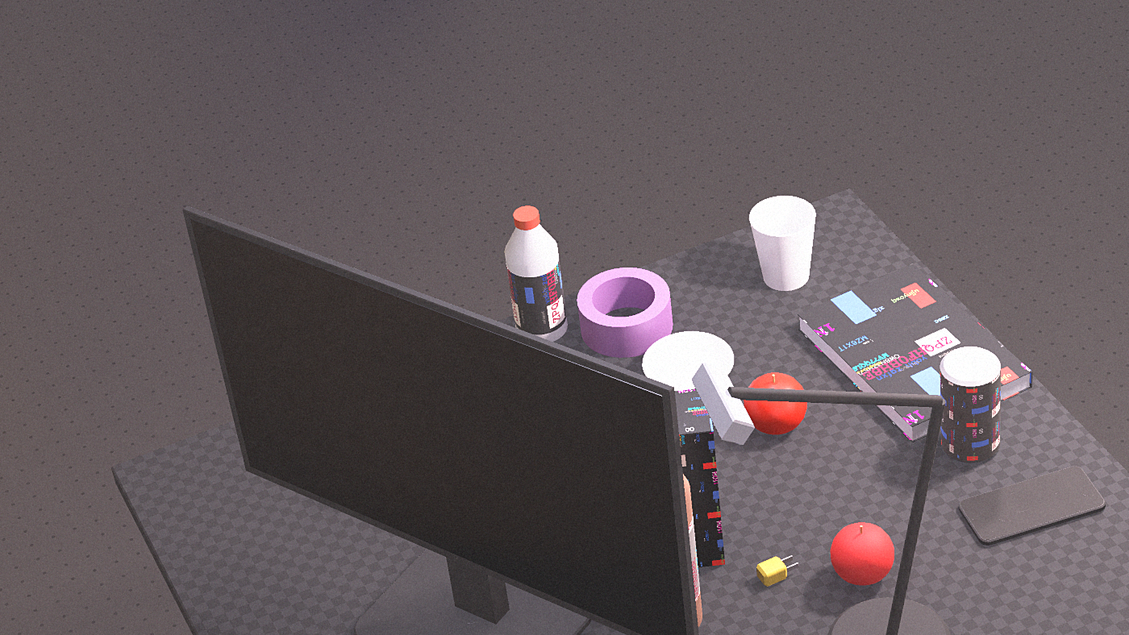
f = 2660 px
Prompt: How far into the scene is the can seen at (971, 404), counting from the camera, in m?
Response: About 2.91 m from the camera.

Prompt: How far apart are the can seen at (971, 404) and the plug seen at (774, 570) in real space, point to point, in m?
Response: approx 0.29 m

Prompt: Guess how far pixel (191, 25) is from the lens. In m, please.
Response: 5.24 m.

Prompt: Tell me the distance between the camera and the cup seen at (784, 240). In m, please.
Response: Approximately 3.17 m.

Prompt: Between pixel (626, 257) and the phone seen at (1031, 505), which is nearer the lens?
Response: The phone seen at (1031, 505) sits closer.

